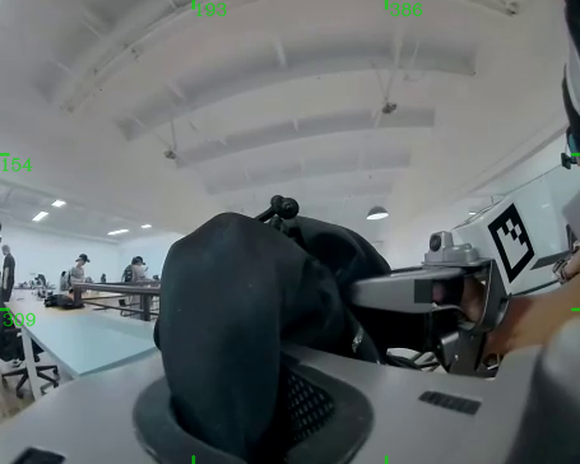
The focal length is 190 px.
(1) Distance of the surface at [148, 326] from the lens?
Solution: Its depth is about 3.5 ft.
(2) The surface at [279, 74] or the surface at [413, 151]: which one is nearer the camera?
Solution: The surface at [279, 74] is closer to the camera.
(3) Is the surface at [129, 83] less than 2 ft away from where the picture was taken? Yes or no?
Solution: No
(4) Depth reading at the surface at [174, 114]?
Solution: Depth: 8.1 ft.
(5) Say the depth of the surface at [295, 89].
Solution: Looks like 9.0 ft.
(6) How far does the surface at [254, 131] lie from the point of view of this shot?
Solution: Looks like 11.8 ft.
